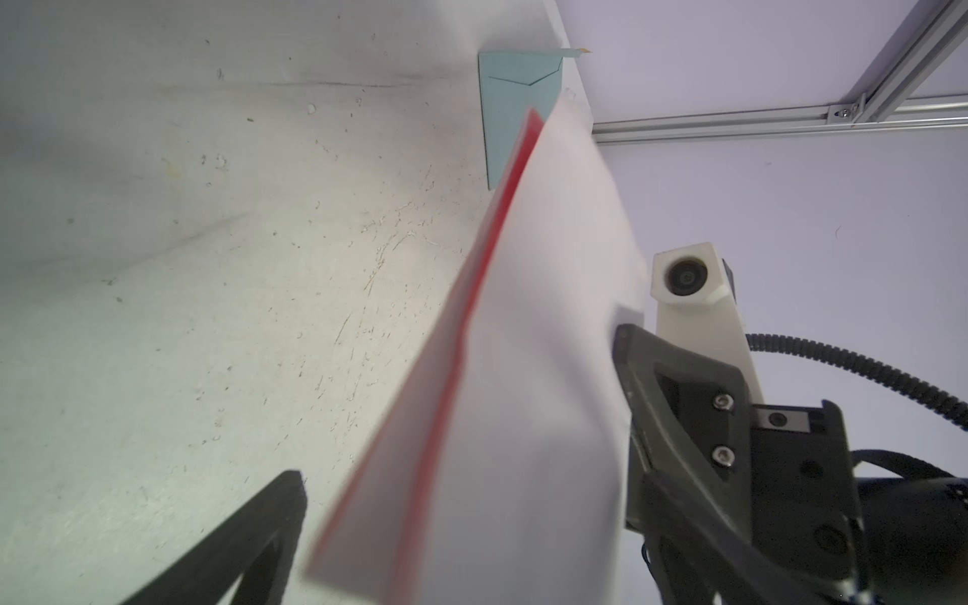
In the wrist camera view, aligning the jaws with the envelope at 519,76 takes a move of 4.7 centimetres right and 12.2 centimetres up.
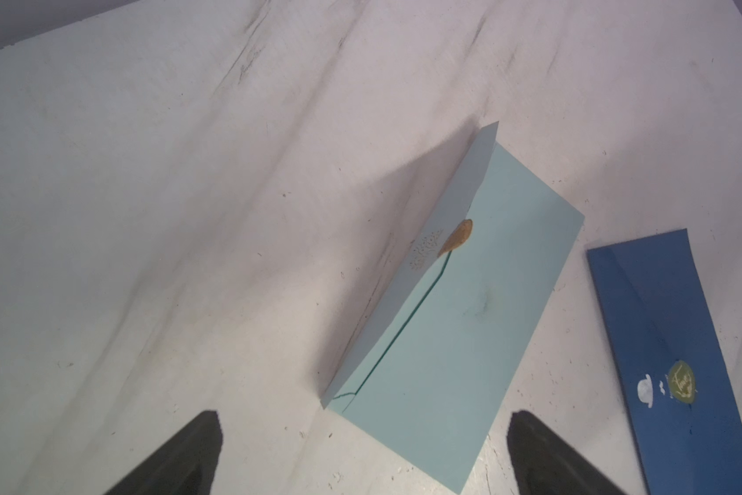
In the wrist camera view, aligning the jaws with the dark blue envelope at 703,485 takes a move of 26.1 centimetres right and 16.3 centimetres down.
